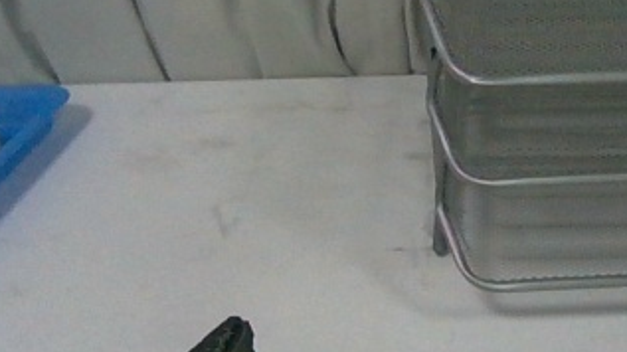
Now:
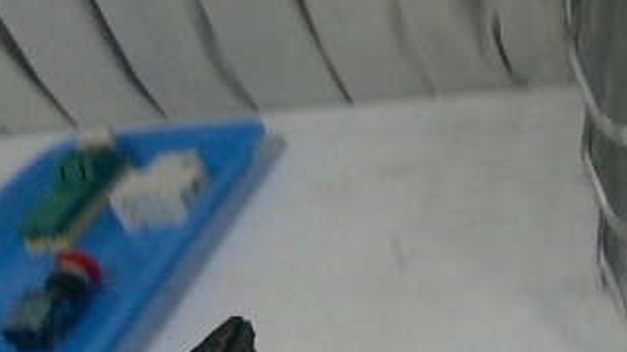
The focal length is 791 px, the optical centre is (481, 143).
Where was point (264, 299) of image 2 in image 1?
[63, 265]
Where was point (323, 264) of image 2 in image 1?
[134, 231]
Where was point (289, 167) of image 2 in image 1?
[96, 138]
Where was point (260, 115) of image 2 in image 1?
[62, 86]
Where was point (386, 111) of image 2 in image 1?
[208, 90]
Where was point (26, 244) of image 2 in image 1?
out of view
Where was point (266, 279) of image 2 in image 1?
[66, 246]
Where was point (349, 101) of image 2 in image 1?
[166, 79]
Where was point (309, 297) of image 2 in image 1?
[118, 263]
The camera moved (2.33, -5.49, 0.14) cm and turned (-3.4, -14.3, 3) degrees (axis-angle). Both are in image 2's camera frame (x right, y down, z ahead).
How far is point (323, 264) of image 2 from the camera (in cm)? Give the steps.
Match in image 1: (134, 231)
Lens distortion: small
With the camera's turn undone = (134, 231) rotated by (3.4, 14.3, -3) degrees = (355, 191)
Parallax in y = 191 - 264 = -73 px
Pixels from centre = 191 - 143 = 48 px
Depth = (focal length · move down - pixels from centre · move ahead) / parallax = (791 · (-5.49) - 48 · 0.14) / (-73) = (-4342.59 - 6.72) / (-73) = -4349.31 / (-73) = 59.6 cm
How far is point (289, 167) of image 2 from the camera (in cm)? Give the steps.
Match in image 1: (96, 138)
Lens distortion: small
With the camera's turn undone = (96, 138) rotated by (3.4, 14.3, -3) degrees = (317, 107)
Parallax in y = 107 - 167 = -60 px
Pixels from centre = 107 - 143 = -36 px
Depth = (focal length · move down - pixels from centre · move ahead) / parallax = (791 · (-5.49) - (-36) · 0.14) / (-60) = (-4342.59 - (-5.04)) / (-60) = -4337.55 / (-60) = 72.3 cm
